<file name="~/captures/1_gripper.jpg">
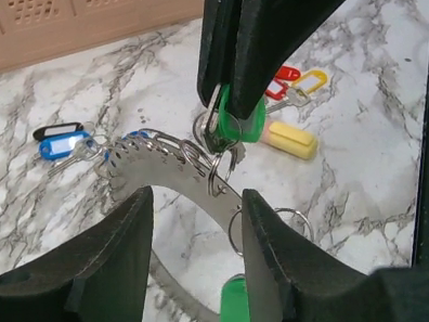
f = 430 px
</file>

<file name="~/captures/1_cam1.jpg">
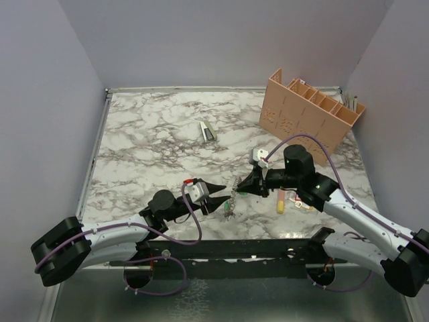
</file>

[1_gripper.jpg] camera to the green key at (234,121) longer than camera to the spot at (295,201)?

No

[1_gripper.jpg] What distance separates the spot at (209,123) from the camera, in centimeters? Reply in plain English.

About 15.4cm.

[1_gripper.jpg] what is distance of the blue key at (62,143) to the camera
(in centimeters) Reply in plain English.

Maybe 39.9cm.

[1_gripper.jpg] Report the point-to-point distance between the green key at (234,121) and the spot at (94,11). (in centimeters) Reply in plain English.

~40.0cm

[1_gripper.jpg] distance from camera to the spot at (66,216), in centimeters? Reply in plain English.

Approximately 35.0cm.

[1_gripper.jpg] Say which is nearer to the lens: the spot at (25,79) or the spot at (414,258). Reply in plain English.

Looks like the spot at (414,258).

